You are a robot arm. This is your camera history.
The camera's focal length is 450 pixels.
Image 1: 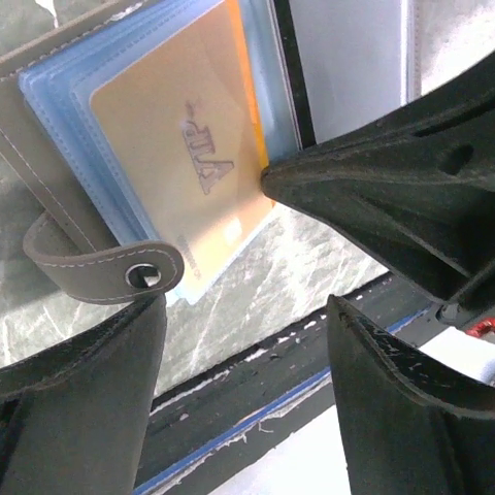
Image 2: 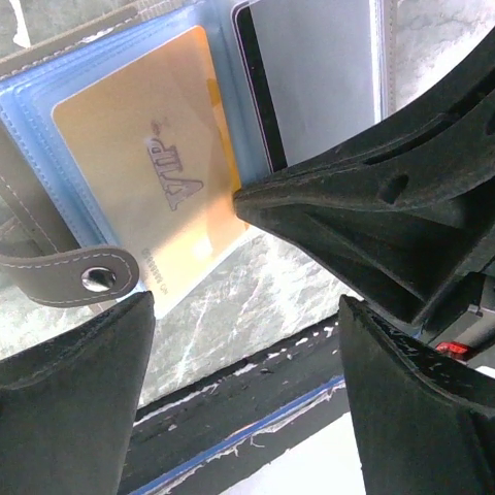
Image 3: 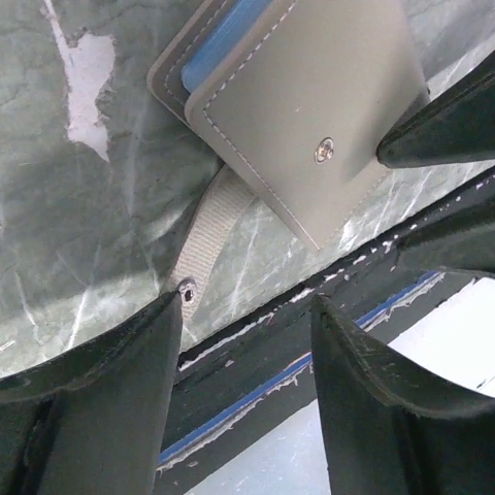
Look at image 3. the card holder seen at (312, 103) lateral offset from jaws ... 2.0 centimeters right
